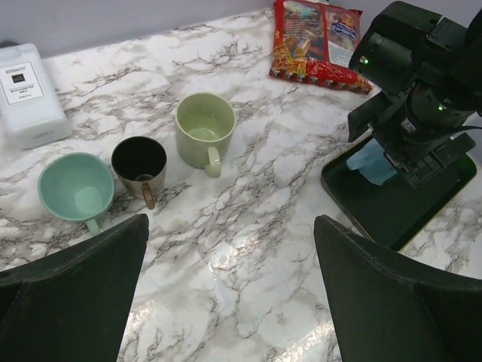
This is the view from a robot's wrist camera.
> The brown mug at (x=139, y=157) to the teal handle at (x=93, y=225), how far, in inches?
4.3
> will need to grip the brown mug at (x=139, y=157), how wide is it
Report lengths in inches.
2.9
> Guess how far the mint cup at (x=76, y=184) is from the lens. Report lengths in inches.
16.2
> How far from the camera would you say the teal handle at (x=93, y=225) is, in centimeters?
35.8
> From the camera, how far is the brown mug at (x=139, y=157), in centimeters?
41.3
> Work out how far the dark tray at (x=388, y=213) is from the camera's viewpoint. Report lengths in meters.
0.512
